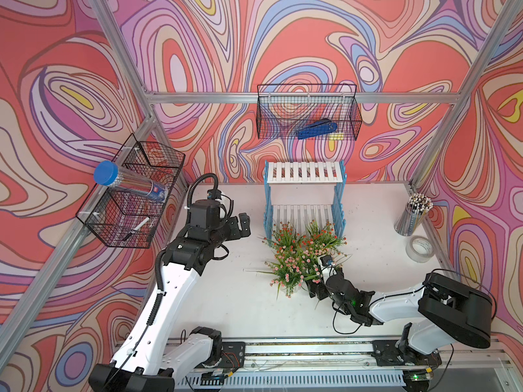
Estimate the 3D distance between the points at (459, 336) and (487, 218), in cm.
53.0
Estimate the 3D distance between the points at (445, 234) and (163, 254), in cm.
107.7
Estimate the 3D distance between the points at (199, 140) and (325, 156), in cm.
58.3
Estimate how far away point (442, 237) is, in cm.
106.1
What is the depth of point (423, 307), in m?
0.467
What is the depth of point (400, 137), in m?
1.069
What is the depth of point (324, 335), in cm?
79.4
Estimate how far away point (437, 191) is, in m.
1.079
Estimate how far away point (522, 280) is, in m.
0.684
